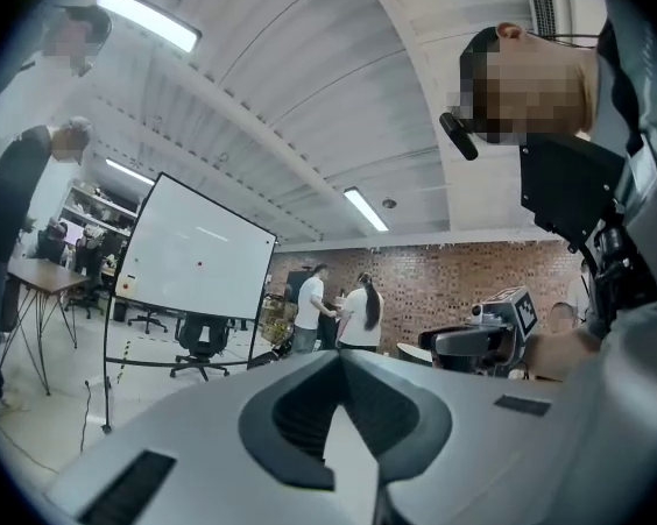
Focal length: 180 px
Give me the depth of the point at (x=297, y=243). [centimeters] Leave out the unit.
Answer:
570.3
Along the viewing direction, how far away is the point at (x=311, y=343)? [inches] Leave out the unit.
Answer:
89.8
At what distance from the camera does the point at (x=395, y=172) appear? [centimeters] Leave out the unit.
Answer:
229.8
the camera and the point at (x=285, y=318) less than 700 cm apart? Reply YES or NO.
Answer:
YES
